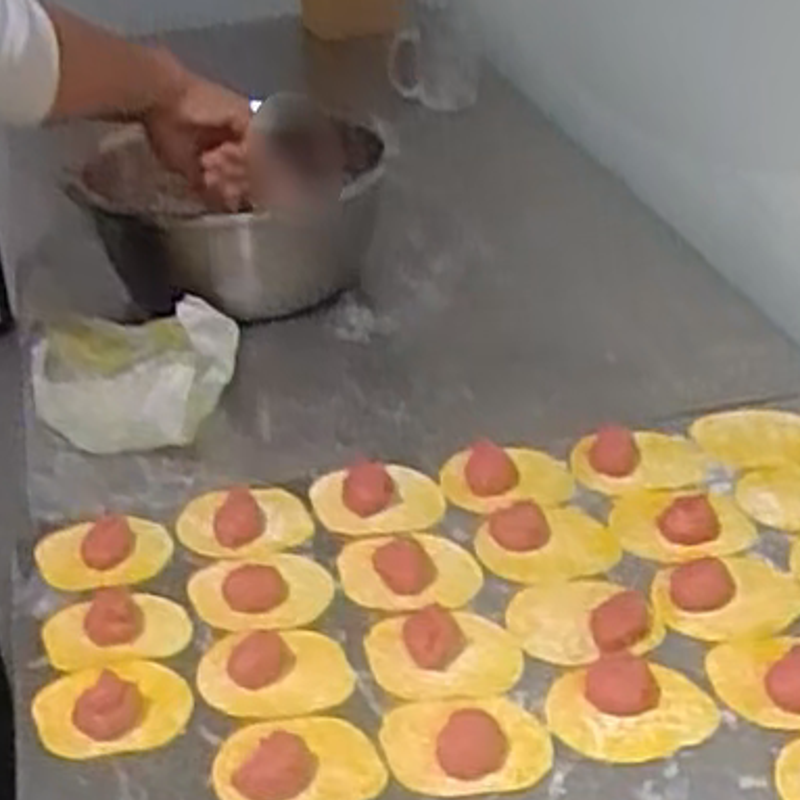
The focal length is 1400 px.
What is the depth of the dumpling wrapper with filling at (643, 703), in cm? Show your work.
Endpoints: (543, 713), (722, 713)
Actual span ≈ 9.8 cm
Span in pixels = 722 - 543 = 179 px
Depth = focal length × actual span / span in pixels = 1400 × 9.8 / 179 = 76.6 cm
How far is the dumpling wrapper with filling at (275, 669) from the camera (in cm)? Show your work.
Endpoints: (195, 674), (355, 674)
Actual span ≈ 9.3 cm
Span in pixels = 355 - 195 = 160 px
Depth = focal length × actual span / span in pixels = 1400 × 9.3 / 160 = 81.4 cm
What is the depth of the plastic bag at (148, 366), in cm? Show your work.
Endpoints: (30, 369), (236, 369)
Actual span ≈ 16.0 cm
Span in pixels = 236 - 30 = 206 px
Depth = focal length × actual span / span in pixels = 1400 × 16.0 / 206 = 108.7 cm
